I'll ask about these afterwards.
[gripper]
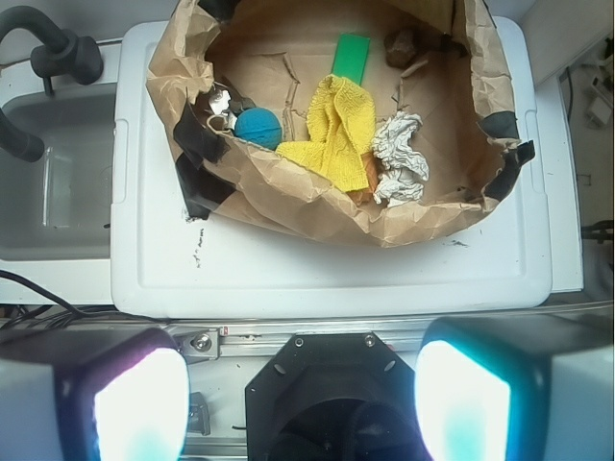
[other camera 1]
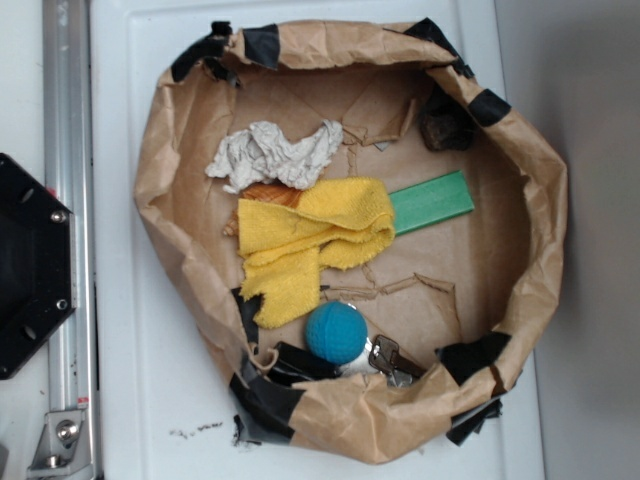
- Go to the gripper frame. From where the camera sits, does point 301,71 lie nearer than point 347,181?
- no
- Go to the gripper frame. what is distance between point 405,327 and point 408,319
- 0.9 centimeters
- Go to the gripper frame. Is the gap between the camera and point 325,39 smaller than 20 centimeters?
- no
